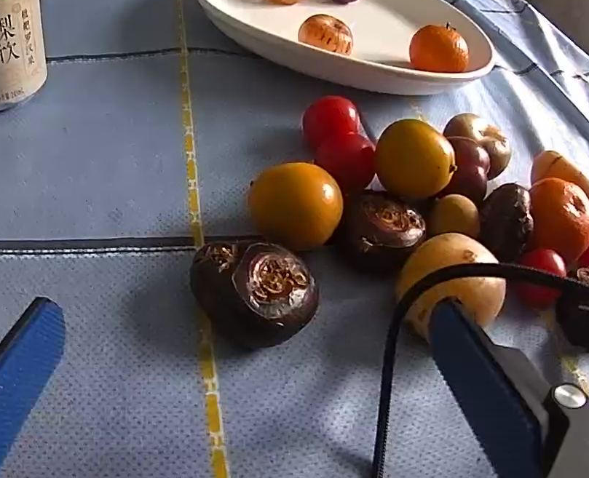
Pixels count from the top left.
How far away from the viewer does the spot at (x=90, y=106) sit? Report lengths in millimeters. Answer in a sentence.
That's 232 millimeters.
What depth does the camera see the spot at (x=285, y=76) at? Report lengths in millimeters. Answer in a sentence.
The spot at (x=285, y=76) sits about 287 millimeters away.
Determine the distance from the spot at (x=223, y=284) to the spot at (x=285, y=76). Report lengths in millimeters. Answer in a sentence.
I get 184 millimeters.
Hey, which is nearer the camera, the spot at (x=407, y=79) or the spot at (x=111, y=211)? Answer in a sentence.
The spot at (x=111, y=211) is the nearer one.
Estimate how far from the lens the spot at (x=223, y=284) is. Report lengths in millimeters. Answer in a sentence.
The camera is 154 millimeters from the spot at (x=223, y=284).
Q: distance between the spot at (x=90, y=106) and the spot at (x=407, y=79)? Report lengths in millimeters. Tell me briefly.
191 millimeters or so.
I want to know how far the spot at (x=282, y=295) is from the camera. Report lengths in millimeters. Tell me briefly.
Somewhere near 157 millimeters.
